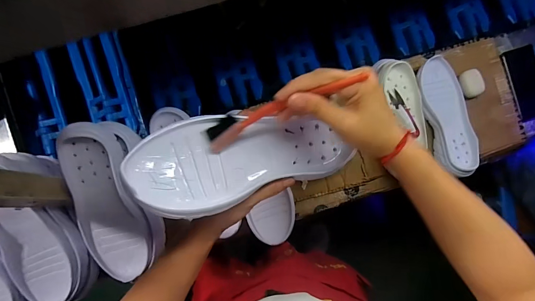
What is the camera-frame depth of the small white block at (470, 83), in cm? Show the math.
Edges: (468, 69), (476, 97)
Real span across the view ≈ 6.0 cm
Apparent span = sqrt((476 - 468)^2 + (97 - 69)^2) = 29 px
Focal length ≈ 310 px
Depth = focal length * real span / apparent span = 310 * 6.0 / 29 = 64.1 cm
